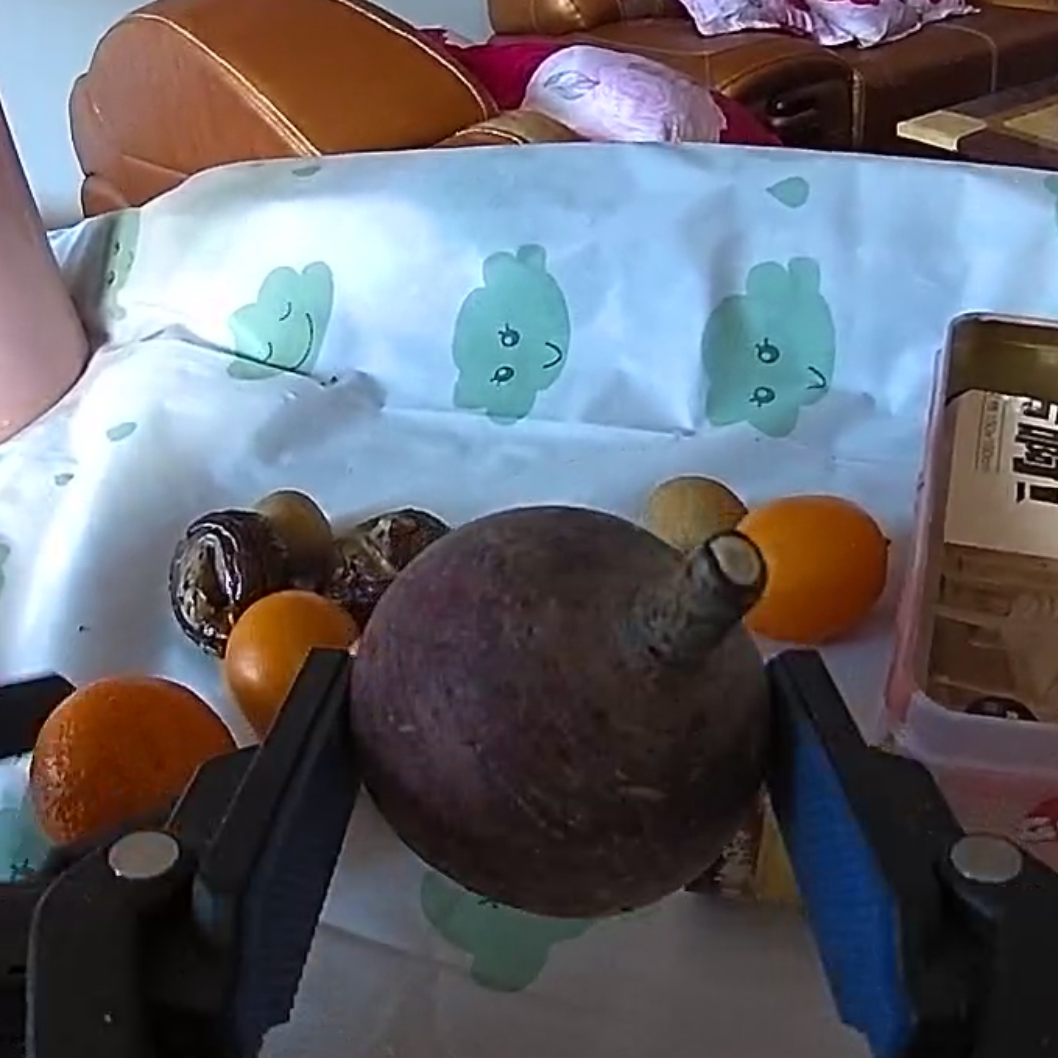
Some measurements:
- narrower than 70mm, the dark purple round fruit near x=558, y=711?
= yes
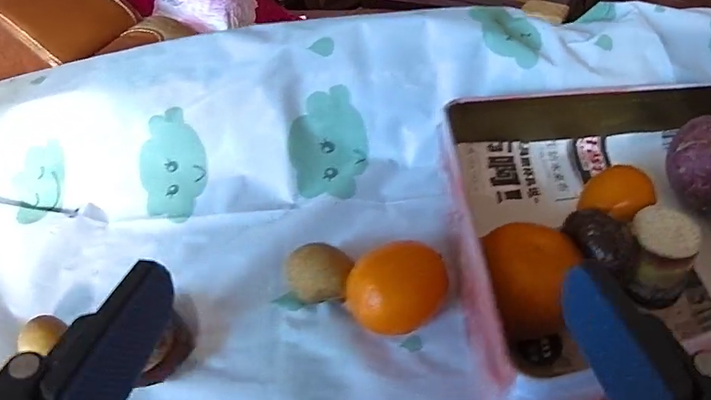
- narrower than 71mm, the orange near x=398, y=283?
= yes
